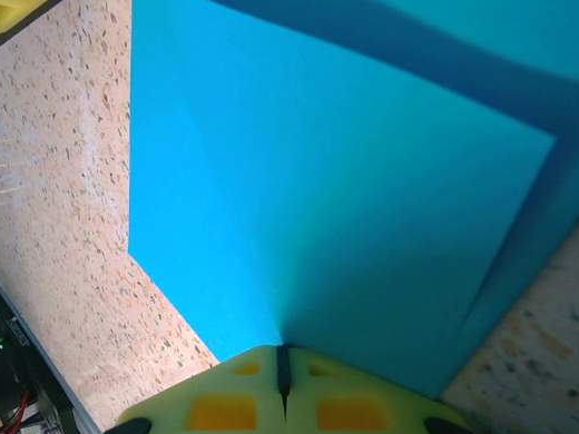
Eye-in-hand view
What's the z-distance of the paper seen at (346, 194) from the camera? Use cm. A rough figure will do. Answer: Around 7 cm.
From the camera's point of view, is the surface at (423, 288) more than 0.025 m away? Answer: Yes.
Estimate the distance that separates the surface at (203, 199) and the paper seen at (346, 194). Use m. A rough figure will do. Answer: Around 0.04 m.
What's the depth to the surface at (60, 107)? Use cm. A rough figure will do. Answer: Around 15 cm.
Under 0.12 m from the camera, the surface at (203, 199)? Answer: Yes.
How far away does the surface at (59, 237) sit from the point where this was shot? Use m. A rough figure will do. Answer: Around 0.20 m.
